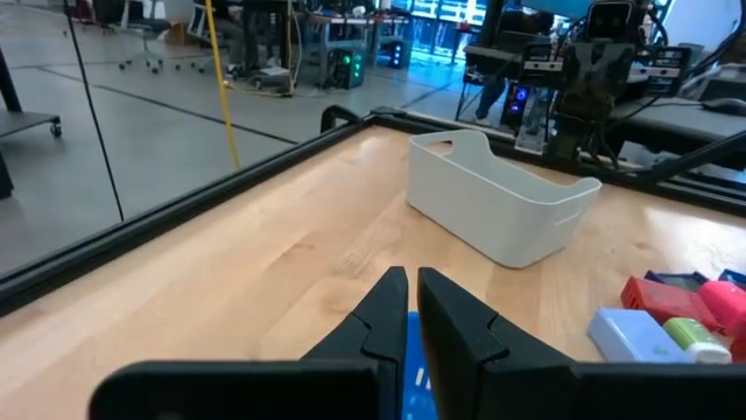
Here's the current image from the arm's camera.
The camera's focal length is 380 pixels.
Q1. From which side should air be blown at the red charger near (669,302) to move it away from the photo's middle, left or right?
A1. left

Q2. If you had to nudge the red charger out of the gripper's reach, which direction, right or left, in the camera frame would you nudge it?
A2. right

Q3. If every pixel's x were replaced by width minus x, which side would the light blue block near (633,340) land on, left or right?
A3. left

